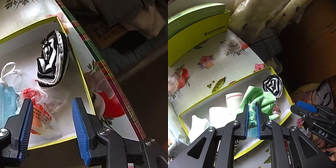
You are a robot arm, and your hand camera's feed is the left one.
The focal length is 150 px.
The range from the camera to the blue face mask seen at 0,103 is 17.4 centimeters.
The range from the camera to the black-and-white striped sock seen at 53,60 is 16.9 centimeters.
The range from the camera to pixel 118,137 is 8.2 centimeters.
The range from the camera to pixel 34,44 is 21.6 centimeters.
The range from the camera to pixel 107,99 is 18.9 centimeters.
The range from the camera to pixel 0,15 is 24.8 centimeters.
